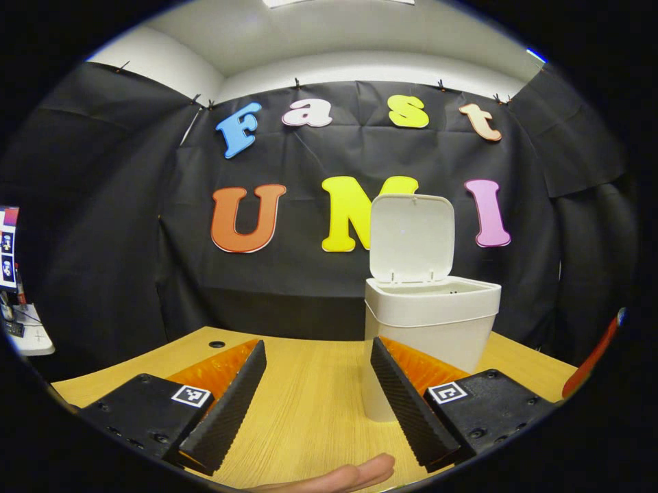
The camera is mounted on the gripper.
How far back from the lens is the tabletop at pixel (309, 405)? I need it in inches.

12.5 inches

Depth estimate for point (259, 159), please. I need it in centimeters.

81.2 centimeters

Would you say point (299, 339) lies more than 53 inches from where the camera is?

no

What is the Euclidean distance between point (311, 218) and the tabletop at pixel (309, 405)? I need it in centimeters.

65.1 centimeters

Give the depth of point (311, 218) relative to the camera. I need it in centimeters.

77.3 centimeters

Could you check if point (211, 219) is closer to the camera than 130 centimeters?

yes

